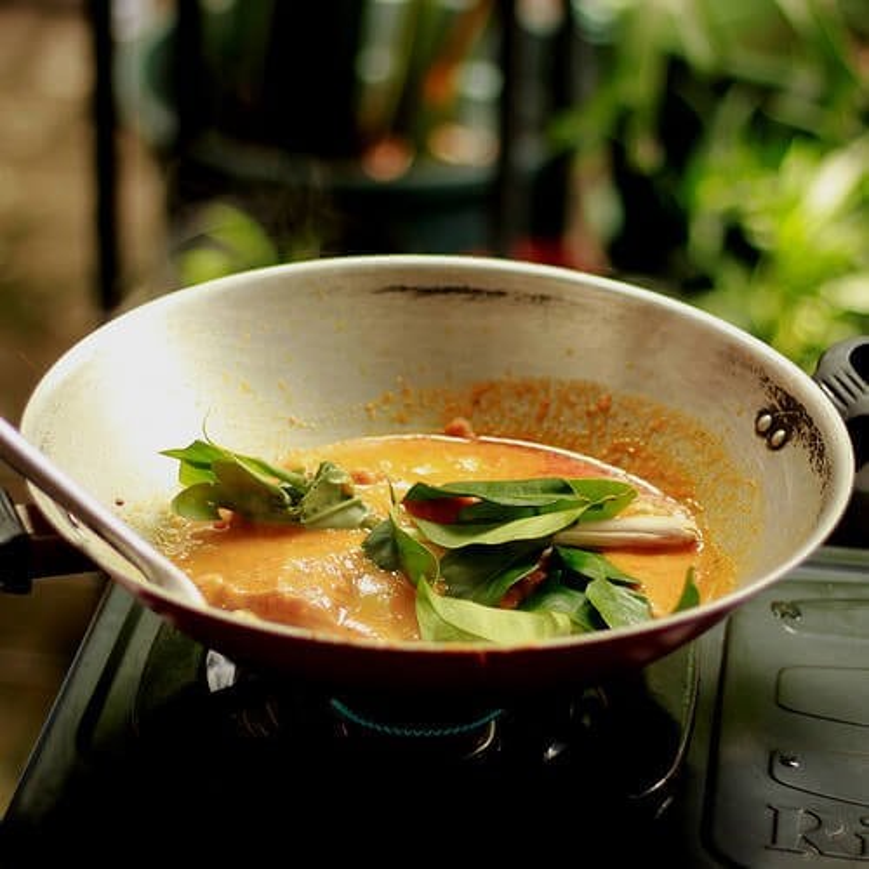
The z-distance from the camera to the broth in pan is 80cm.
distance from the metal wok seen at (438, 374) to the broth in pan seen at (437, 537) is roughly 14cm
End to end, the broth in pan spans about 22cm.
